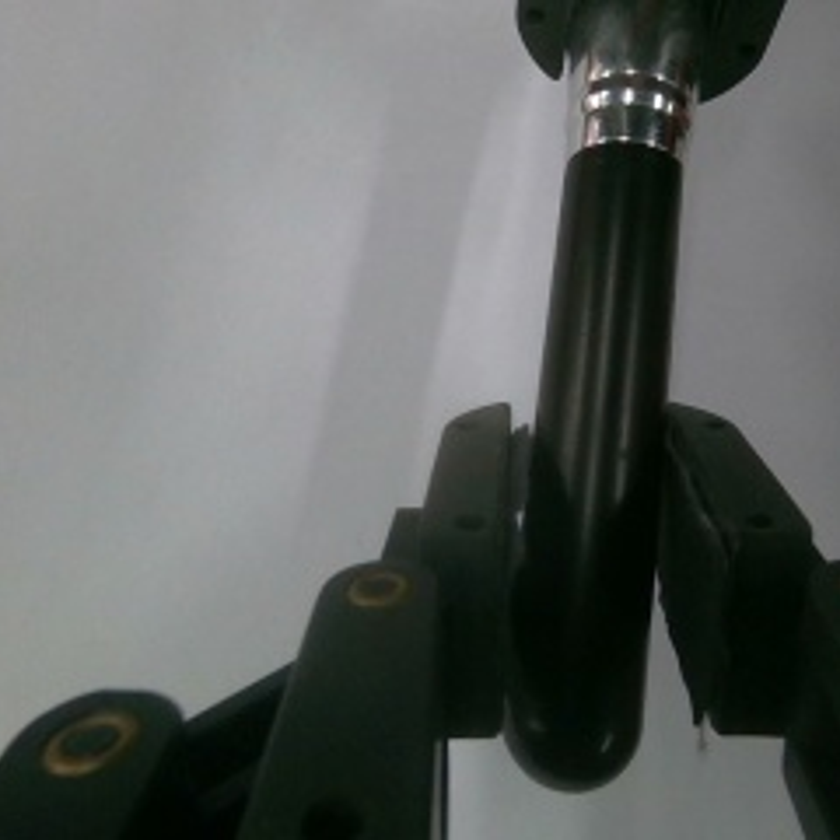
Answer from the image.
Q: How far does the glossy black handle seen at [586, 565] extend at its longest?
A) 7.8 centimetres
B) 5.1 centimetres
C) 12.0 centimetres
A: A) 7.8 centimetres
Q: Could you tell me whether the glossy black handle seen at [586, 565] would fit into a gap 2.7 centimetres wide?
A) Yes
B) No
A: A) Yes
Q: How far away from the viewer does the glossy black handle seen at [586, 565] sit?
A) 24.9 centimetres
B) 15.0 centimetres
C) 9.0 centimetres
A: C) 9.0 centimetres
